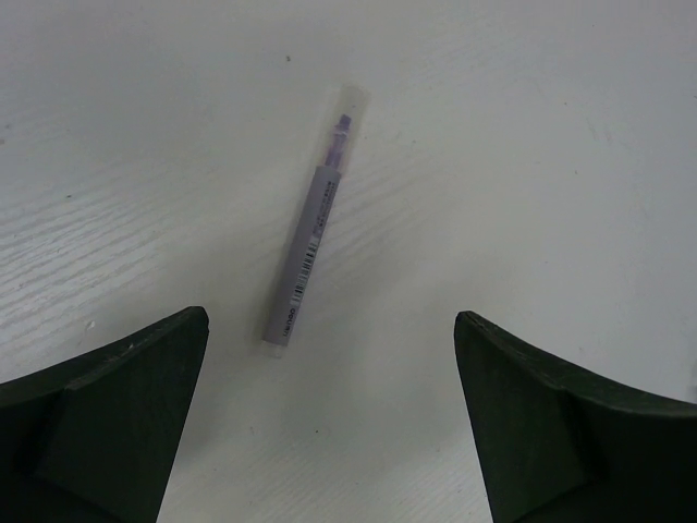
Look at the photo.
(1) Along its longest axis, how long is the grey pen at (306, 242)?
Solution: Around 0.114 meters long.
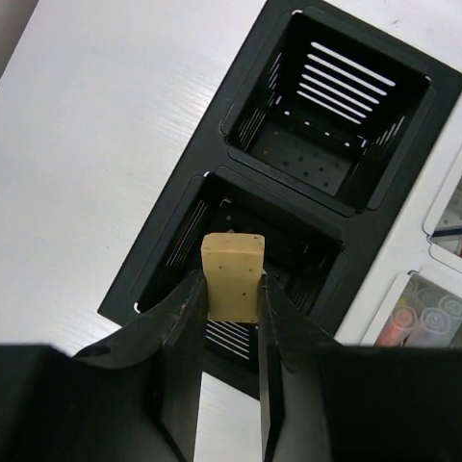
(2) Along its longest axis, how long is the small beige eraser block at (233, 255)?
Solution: Around 0.034 meters long.
